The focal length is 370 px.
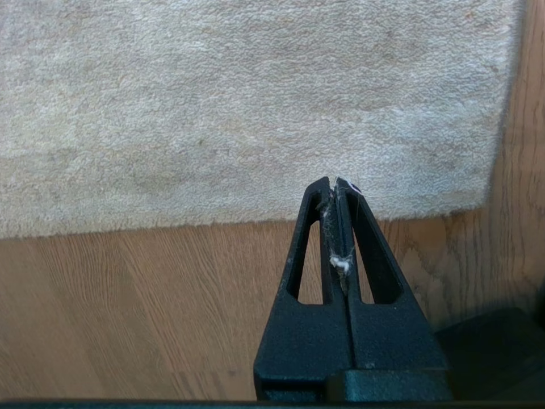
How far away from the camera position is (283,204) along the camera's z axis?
45.9 centimetres

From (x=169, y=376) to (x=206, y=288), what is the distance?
213 millimetres

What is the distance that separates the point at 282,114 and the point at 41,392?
0.68 m

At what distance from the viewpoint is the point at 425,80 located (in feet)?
1.25

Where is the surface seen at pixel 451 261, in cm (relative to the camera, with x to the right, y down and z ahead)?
(24.4, 7.8, 48.5)

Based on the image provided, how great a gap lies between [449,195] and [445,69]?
14.0 centimetres

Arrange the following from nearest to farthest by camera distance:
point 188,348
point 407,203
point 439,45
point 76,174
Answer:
point 439,45 → point 407,203 → point 76,174 → point 188,348

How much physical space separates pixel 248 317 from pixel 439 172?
1.133 ft

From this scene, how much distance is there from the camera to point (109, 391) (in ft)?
2.22

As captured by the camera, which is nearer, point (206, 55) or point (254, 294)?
point (206, 55)

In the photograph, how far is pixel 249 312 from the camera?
0.56m

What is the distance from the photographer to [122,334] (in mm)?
615

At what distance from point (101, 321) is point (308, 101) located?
0.48 meters

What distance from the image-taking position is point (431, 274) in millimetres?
496

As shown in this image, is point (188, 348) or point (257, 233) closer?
point (257, 233)

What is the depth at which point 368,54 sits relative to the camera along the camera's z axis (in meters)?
0.38

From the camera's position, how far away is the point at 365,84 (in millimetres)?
392

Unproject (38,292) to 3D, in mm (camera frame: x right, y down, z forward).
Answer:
(-362, 138, 597)

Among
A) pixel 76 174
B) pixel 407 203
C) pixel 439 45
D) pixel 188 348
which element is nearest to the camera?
pixel 439 45

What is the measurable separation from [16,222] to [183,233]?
23.2cm

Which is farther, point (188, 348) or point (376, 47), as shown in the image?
point (188, 348)

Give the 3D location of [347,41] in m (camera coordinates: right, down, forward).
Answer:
(0.078, -0.167, 0.376)

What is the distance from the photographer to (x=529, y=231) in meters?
0.45
